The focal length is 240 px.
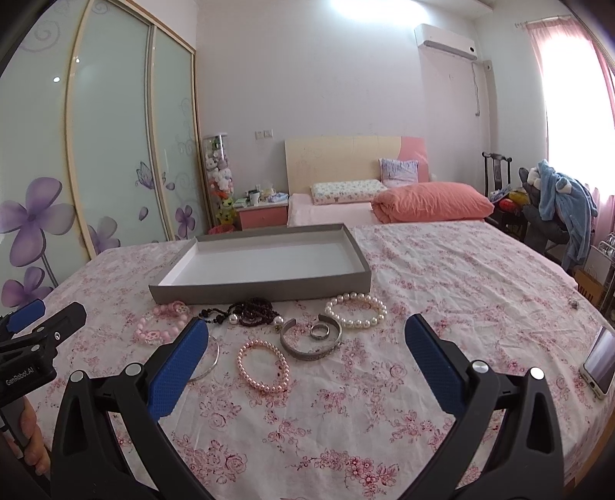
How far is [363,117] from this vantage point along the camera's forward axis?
2074mm

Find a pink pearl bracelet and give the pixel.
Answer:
(263,365)

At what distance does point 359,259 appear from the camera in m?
0.36

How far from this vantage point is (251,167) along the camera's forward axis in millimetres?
2242

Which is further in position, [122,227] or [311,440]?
[122,227]

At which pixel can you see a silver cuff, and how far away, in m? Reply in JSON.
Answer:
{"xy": [310, 340], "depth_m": 0.241}

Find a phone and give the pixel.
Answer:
(599, 362)

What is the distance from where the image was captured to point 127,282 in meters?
0.38

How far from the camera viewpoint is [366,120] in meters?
2.09

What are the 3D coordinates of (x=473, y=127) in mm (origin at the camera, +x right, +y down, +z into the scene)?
(2034, -1489, 2074)

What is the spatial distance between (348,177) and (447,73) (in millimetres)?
1865

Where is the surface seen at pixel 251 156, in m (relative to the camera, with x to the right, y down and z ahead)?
(-0.549, -0.925, 2.198)

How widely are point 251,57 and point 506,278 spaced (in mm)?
2625

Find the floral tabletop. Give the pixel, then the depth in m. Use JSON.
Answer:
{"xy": [441, 277], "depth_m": 0.321}

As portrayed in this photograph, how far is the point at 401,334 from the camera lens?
0.764ft

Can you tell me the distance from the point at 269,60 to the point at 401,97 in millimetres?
1404

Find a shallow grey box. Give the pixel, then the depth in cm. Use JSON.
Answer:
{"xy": [261, 290], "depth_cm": 29.6}

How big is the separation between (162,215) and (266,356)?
5.496 ft

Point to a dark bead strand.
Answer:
(250, 309)

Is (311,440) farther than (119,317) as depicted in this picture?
No

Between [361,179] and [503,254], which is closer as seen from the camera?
[503,254]

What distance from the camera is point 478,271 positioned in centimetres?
32.1

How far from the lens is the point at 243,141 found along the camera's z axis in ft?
6.99
